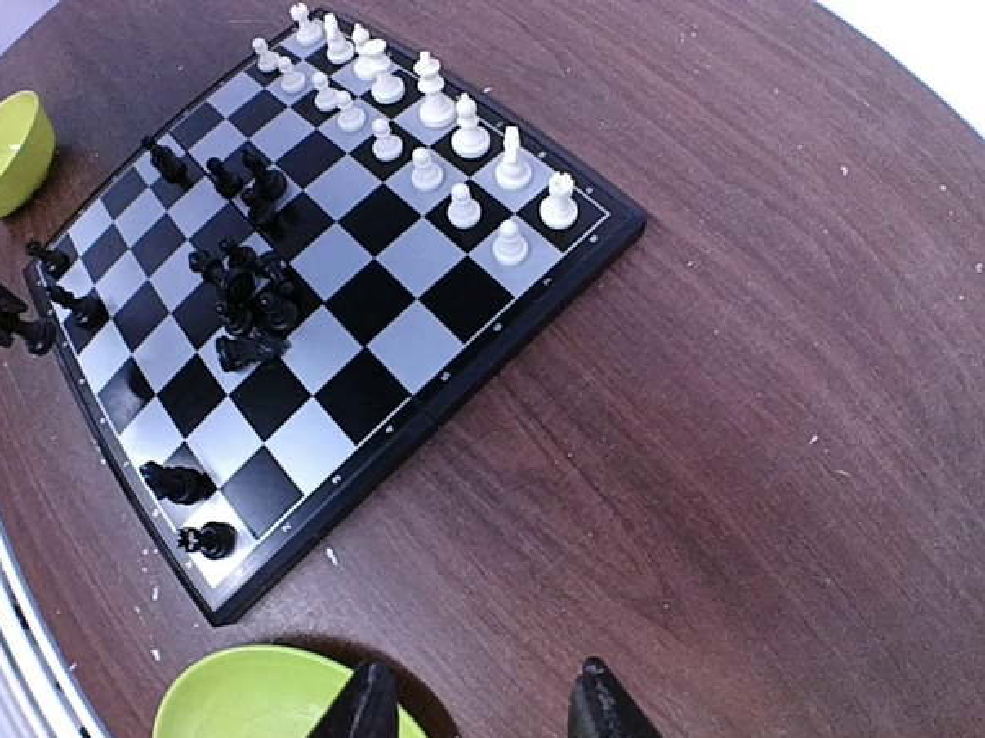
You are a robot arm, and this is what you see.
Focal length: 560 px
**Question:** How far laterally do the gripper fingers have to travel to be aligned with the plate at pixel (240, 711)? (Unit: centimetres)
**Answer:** For the plate at pixel (240, 711): 11.1 centimetres to the left.

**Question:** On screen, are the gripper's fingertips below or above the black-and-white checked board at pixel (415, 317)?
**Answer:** The gripper's fingertips appear below the black-and-white checked board at pixel (415, 317) in the picture.

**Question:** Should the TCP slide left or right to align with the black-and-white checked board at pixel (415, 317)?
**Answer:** That's left.

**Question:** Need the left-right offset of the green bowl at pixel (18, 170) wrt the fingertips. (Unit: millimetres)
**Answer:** It's 332 millimetres to the left.

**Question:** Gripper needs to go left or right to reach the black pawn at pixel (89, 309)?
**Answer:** I'm going with left.

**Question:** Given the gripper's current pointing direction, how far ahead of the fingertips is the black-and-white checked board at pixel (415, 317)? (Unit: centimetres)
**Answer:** About 17.7 centimetres.

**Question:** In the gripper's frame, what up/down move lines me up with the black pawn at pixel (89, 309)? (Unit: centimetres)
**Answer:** The TCP, moving up or down in the tool frame to center on the black pawn at pixel (89, 309), needs to go 2.3 centimetres up.

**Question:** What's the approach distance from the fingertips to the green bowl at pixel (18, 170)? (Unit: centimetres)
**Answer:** Something like 26.3 centimetres.

